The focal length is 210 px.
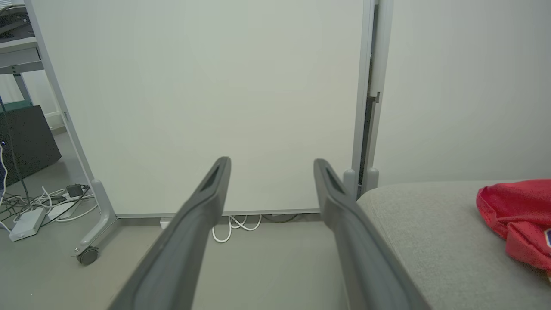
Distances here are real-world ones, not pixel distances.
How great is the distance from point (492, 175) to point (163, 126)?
116.3 centimetres

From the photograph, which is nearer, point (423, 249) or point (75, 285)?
point (423, 249)

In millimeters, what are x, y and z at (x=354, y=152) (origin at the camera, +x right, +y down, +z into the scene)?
(273, -6, 709)

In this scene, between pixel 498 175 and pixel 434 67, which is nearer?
pixel 434 67

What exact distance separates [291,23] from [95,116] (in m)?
0.703

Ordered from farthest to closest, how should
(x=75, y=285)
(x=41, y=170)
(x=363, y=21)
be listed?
1. (x=41, y=170)
2. (x=75, y=285)
3. (x=363, y=21)

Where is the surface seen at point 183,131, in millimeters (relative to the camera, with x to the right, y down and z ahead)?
(-302, -77, 703)

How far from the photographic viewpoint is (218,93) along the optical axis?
0.651 metres

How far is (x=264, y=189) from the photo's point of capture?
2.557 feet

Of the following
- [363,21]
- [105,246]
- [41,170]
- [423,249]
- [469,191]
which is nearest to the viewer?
[423,249]

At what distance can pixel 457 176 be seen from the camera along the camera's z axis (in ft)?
2.378

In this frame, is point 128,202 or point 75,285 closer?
point 75,285

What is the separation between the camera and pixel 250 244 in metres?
0.769

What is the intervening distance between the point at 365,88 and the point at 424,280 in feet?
1.733

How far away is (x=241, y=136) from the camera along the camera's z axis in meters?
0.703

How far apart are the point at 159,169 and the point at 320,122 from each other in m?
0.595

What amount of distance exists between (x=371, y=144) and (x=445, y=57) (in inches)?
12.50

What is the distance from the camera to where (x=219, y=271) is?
678 mm

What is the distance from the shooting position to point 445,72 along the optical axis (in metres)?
0.594

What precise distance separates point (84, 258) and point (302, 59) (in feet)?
3.242

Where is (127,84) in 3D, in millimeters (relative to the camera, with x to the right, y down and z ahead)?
(-459, -220, 650)

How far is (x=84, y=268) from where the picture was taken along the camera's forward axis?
70.5 centimetres

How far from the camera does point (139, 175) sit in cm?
77.9
